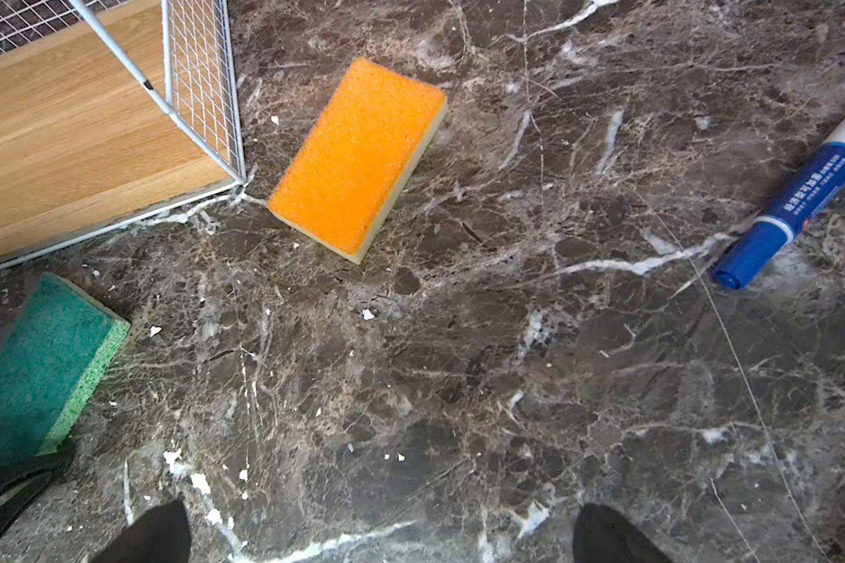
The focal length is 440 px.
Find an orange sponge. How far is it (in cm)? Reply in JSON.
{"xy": [350, 170], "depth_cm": 27.7}
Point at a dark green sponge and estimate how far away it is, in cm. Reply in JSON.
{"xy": [38, 382], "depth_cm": 28.5}
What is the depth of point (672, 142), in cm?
25.9
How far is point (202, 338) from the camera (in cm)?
29.1
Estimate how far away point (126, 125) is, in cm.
33.7
